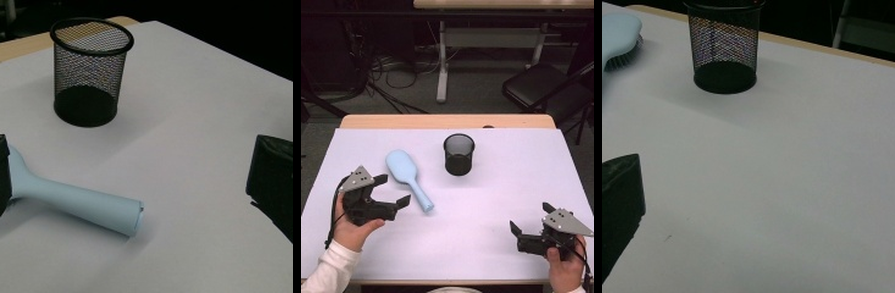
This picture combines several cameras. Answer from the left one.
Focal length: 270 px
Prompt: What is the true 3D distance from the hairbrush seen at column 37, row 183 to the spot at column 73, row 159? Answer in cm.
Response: 6.9 cm

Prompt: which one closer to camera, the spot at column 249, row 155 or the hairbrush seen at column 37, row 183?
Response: the hairbrush seen at column 37, row 183

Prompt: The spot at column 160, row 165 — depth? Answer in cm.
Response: 30.1 cm

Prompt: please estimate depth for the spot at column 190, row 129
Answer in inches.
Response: 14.1 in

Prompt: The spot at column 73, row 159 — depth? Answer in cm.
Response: 27.8 cm

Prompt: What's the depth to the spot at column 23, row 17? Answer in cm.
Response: 99.7 cm

